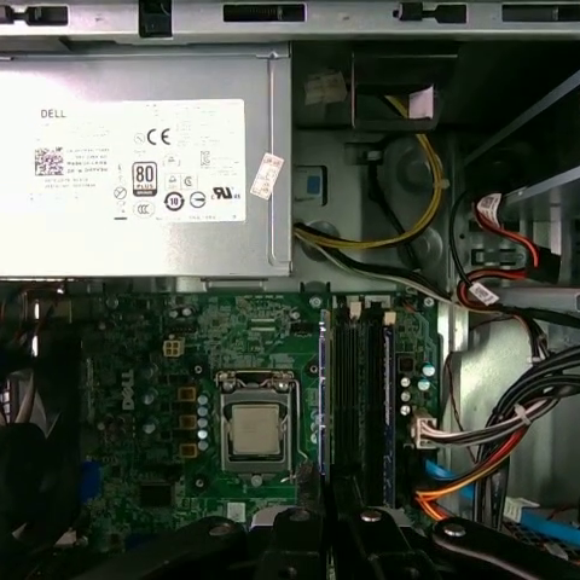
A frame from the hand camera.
<question>Is the CPU socket's width under 10 cm?</question>
<answer>Yes.</answer>
<question>What length does the CPU socket have?</question>
<answer>6.5 cm.</answer>
